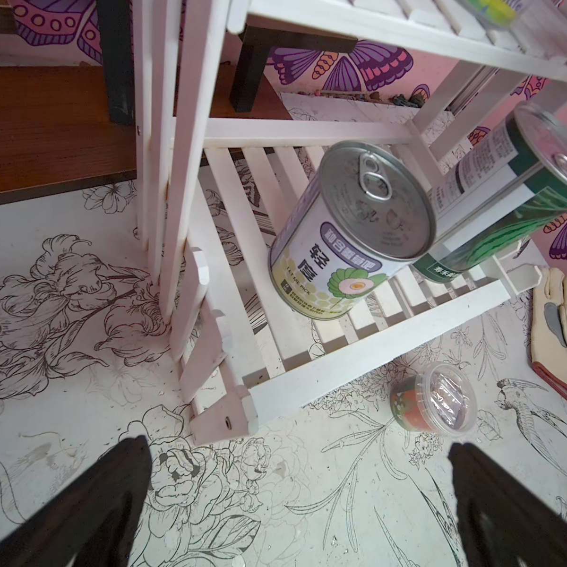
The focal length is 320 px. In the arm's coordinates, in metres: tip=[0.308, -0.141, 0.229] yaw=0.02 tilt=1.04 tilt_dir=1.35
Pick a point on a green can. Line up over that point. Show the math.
Green can: pixel (530, 160)
Going straight down, the gripper lands at: (202, 469)
Offset right in the image ≈ 0.139 m
Offset up in the image ≈ 0.149 m
Image right, in the arm's axes = (cos(yaw), sin(yaw)) = (cos(0.02), sin(0.02)) = (1.000, 0.020)
Image up, in the arm's axes = (-sin(yaw), cos(yaw)) = (-0.020, 1.000)
Move = offset right × image right + offset up × image up = 0.139 × (1.000, 0.020) + 0.149 × (-0.020, 1.000) = (0.136, 0.152) m
Target = tip + move = (0.308, -0.141) + (0.136, 0.152) = (0.444, 0.011) m
Distance to move = √(0.136² + 0.152²) = 0.204 m
Lined up before moving (within 0.02 m)? 0.204 ≥ 0.02, so no
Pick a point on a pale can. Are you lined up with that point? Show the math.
Pale can: pixel (357, 231)
Going straight down, the gripper lands at: (202, 469)
Offset right in the image ≈ 0.033 m
Offset up in the image ≈ 0.093 m
Image right, in the arm's axes = (cos(yaw), sin(yaw)) = (cos(0.02), sin(0.02)) = (1.000, 0.020)
Image up, in the arm's axes = (-sin(yaw), cos(yaw)) = (-0.020, 1.000)
Move = offset right × image right + offset up × image up = 0.033 × (1.000, 0.020) + 0.093 × (-0.020, 1.000) = (0.031, 0.094) m
Target = tip + move = (0.308, -0.141) + (0.031, 0.094) = (0.339, -0.047) m
Distance to move = √(0.031² + 0.094²) = 0.099 m
Lined up (within 0.02 m)? 0.099 ≥ 0.02, so no
